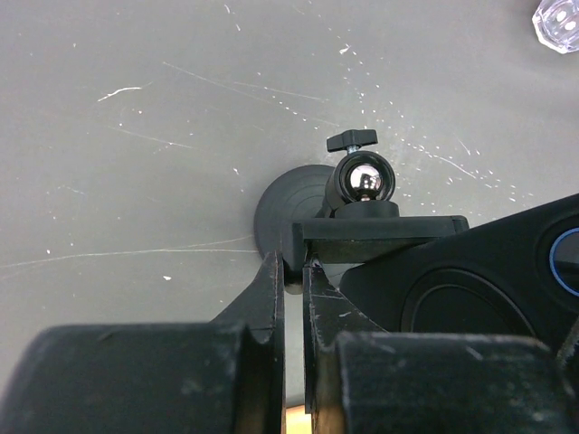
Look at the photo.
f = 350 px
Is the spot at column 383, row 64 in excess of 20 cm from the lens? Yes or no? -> Yes.
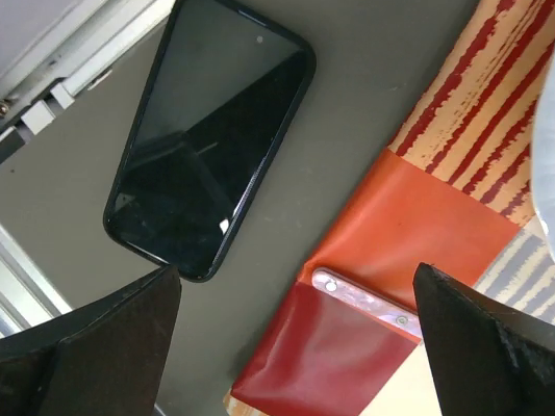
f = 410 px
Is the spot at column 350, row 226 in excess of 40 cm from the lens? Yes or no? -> No.
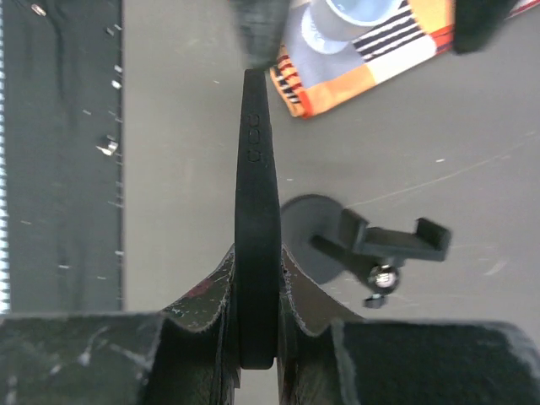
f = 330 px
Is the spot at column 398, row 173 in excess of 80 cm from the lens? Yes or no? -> No.
